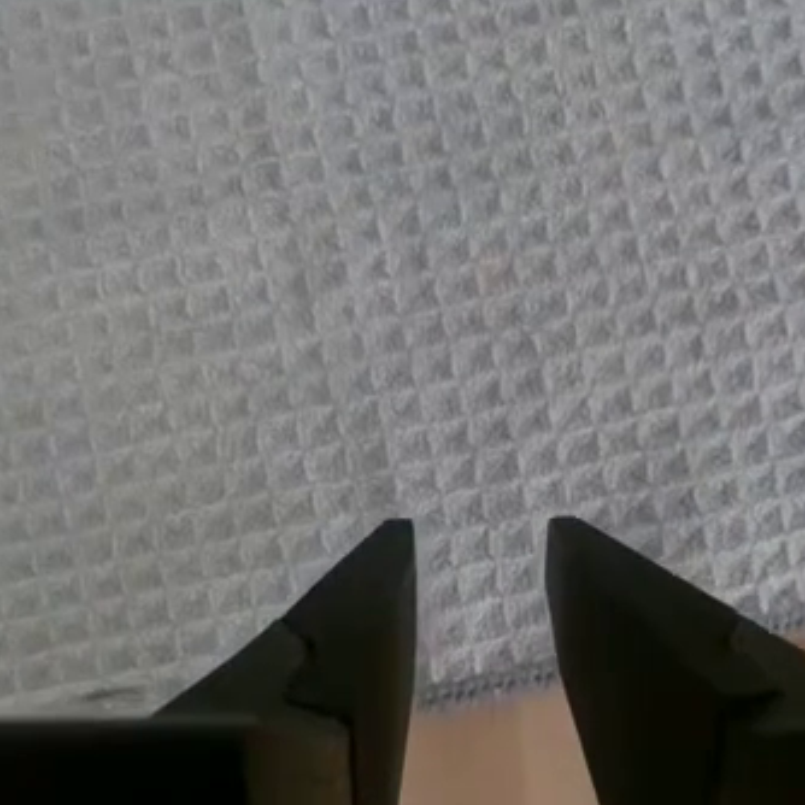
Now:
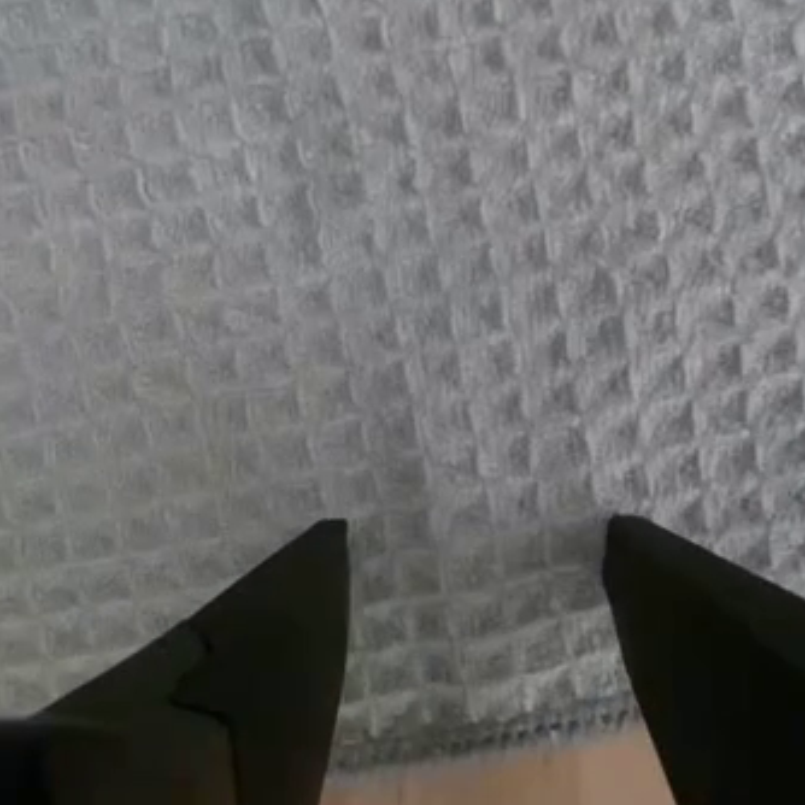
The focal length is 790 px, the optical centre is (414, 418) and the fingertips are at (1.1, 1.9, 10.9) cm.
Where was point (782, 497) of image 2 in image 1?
[670, 502]
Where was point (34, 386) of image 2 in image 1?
[91, 423]
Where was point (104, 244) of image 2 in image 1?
[149, 314]
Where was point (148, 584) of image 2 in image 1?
[177, 576]
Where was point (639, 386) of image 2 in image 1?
[556, 420]
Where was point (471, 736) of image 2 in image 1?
[433, 694]
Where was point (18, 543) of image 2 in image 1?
[74, 545]
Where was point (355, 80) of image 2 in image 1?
[341, 194]
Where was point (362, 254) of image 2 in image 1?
[345, 321]
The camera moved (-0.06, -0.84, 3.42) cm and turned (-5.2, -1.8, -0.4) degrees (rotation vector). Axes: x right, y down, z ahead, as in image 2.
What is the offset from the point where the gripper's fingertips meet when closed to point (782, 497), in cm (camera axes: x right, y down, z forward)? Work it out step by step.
Same point in image 1: (670, 502)
Lens distortion: small
Corrected for the turn = (670, 502) rotated by (5.2, 1.8, 0.4) degrees = (696, 432)
Parallax in x = 696 − 782 = -86 px
Pixels from centre = 696 − 414 = 282 px
Depth = (focal length × move right − pixels from centre × move ahead) ÷ parallax = (790 × (-0.06) − 282 × 3.42) ÷ (-86) = (-47.4 − 964.44) ÷ (-86) = -1011.84 ÷ (-86) = 11.8 cm
Right of the camera = (x − centre x) × depth ÷ focal length = (782 − 414) × 11.8 ÷ 790 = 5.5 cm
Down from the camera = (y − centre y) × depth ÷ focal length = (497 − 418) × 11.8 ÷ 790 = 1.2 cm
From the fingertips = (right, down, depth) − fingertips = (5.5, 1.2, 11.8) − (1.1, 1.9, 10.9) = (4.4, -0.7, 0.9) cm
Would the fingertips close on that exact spot? maybe
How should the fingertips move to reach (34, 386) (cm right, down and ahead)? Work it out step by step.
Same point in image 1: (91, 423)
Lens distortion: small
Corrected for the turn = (91, 423) rotated by (5.2, 1.8, 0.4) degrees = (119, 349)
Parallax in x = 119 − 34 = 85 px
Pixels from centre = 119 − 414 = -295 px
Depth = (focal length × move right − pixels from centre × move ahead) ÷ parallax = (790 × (-0.06) − (-295) × 3.42) ÷ 85 = (-47.4 − (-1008.9)) ÷ 85 = 961.5 ÷ 85 = 11.3 cm
Right of the camera = (x − centre x) × depth ÷ focal length = (34 − 414) × 11.3 ÷ 790 = -5.4 cm
Down from the camera = (y − centre y) × depth ÷ focal length = (386 − 418) × 11.3 ÷ 790 = -0.5 cm
From the fingertips = (right, down, depth) − fingertips = (-5.4, -0.5, 11.3) − (1.1, 1.9, 10.9) = (-6.5, -2.4, 0.4) cm
Would the fingertips close on that exact spot? no
